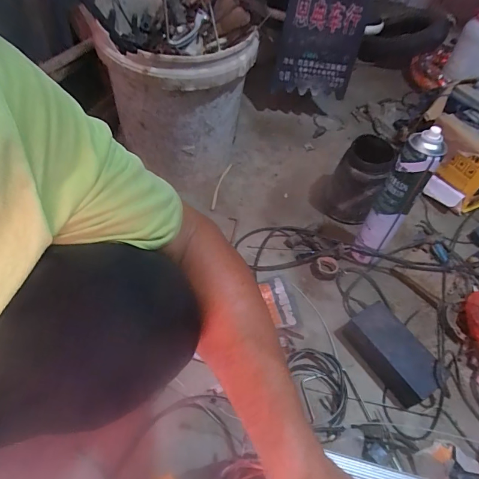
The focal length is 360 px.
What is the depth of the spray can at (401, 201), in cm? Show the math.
Opposite edges: (438, 127), (357, 261)
True span ≈ 30.2 cm
Span in the image = √((438 − 357)² + (261 − 127)²) = 157 px
Distance from the camera = focal length × true span ÷ span in the image = 360 × 30.2 ÷ 157 = 69.2 cm
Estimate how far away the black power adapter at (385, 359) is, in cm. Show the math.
Opposite edges: (357, 313), (430, 395)
True span ≈ 19.5 cm
Span in the image = √((430 − 357)² + (395 − 313)²) = 110 px
Distance from the camera = focal length × true span ÷ span in the image = 360 × 19.5 ÷ 110 = 63.8 cm
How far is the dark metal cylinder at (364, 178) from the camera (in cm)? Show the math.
Opposite edges: (381, 137), (335, 220)
True span ≈ 22.1 cm
Span in the image = √((381 − 335)² + (220 − 137)²) = 95 px
Distance from the camera = focal length × true span ÷ span in the image = 360 × 22.1 ÷ 95 = 83.7 cm
